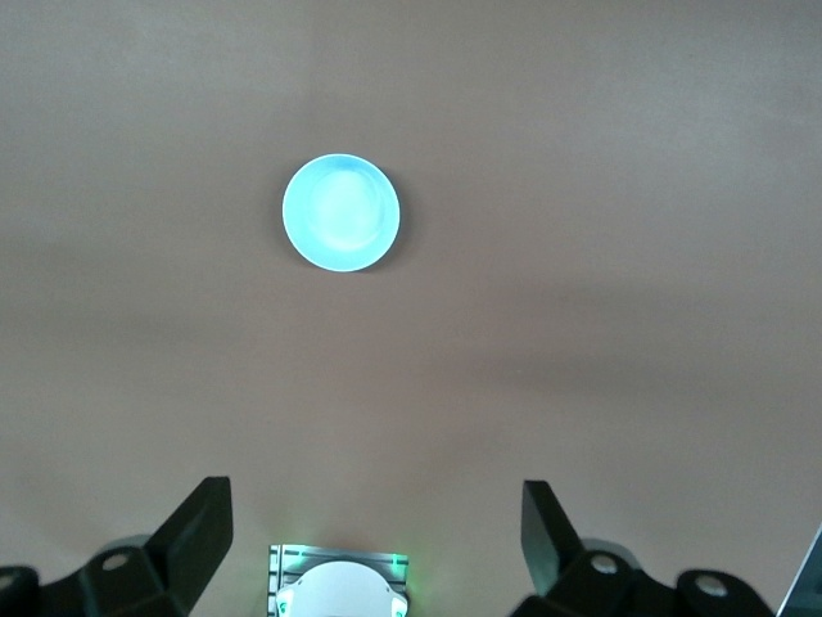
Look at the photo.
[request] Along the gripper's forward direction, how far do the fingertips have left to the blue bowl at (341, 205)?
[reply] roughly 15.8 in
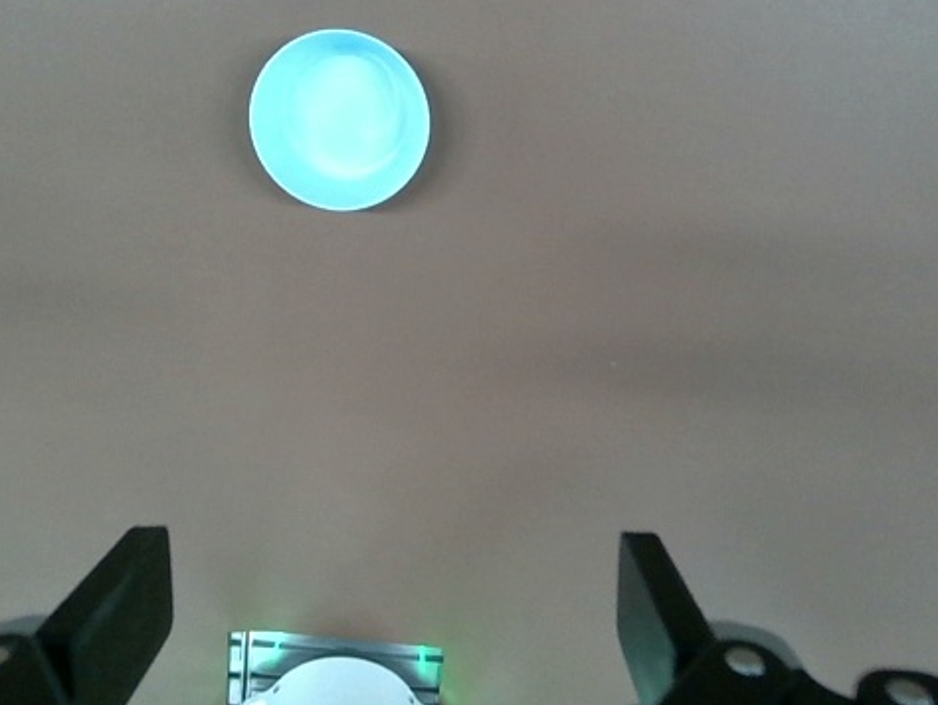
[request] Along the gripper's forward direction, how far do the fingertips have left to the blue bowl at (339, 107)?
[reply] roughly 15.8 in
